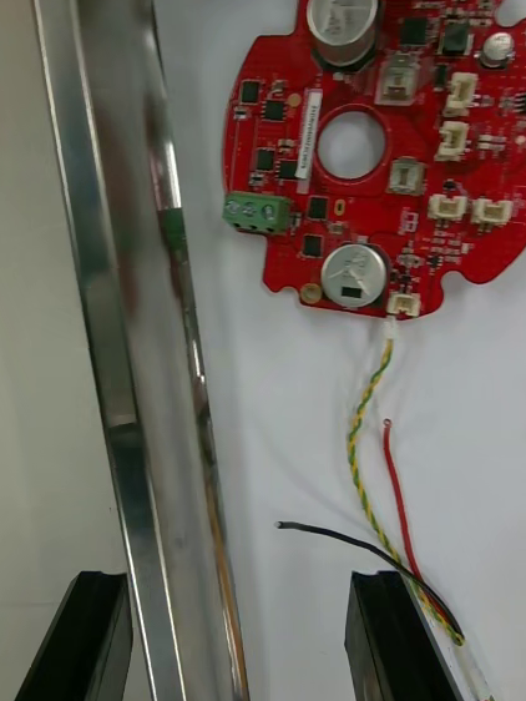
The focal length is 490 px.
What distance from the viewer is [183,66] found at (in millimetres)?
136

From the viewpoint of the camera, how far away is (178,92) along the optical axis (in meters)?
0.138

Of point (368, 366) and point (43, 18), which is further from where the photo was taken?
point (368, 366)

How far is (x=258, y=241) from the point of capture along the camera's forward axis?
14.5 cm

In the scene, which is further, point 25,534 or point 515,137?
point 25,534

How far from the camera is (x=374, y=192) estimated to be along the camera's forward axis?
134 mm

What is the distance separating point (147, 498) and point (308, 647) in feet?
0.300

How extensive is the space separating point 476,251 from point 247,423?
83mm

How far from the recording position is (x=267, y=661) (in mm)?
178

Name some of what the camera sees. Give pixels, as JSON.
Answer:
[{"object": "thin black cable", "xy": [338, 535]}]

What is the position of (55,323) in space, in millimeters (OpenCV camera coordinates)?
(-67, -9, 156)

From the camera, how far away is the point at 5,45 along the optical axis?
0.137 metres

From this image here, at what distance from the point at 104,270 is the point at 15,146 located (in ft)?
0.197

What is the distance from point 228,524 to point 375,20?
0.498 ft

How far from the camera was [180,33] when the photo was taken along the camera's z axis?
0.439 feet

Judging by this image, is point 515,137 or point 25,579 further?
point 25,579

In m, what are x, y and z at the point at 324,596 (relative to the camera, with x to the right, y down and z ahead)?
(0.021, 0.085, 0.170)

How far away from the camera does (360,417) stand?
15.6cm
